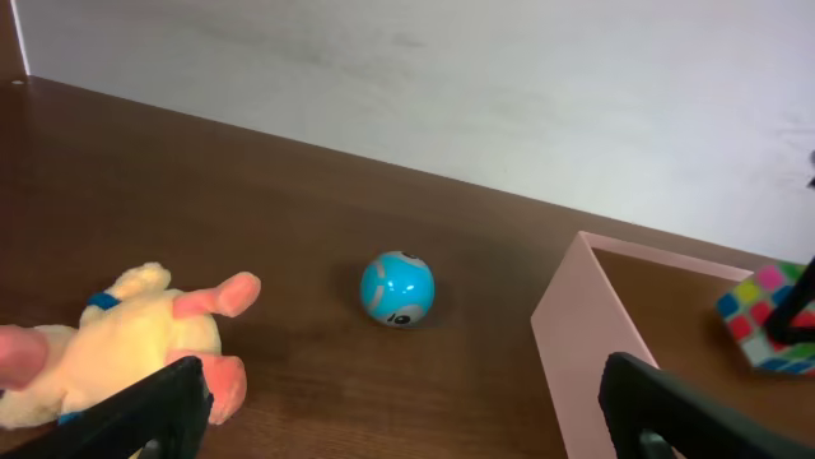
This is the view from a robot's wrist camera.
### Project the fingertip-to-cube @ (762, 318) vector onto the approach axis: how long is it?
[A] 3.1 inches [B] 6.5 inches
B

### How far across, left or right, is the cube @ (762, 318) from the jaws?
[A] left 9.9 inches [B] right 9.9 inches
B

